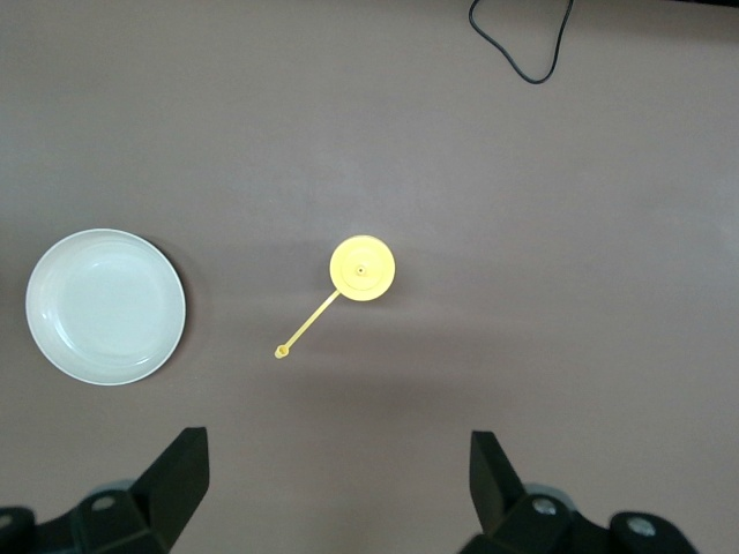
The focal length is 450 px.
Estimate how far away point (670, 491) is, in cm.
61.1
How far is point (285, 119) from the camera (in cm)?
56.9
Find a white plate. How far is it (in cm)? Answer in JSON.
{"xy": [104, 294], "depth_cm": 57.2}
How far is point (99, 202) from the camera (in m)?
0.570
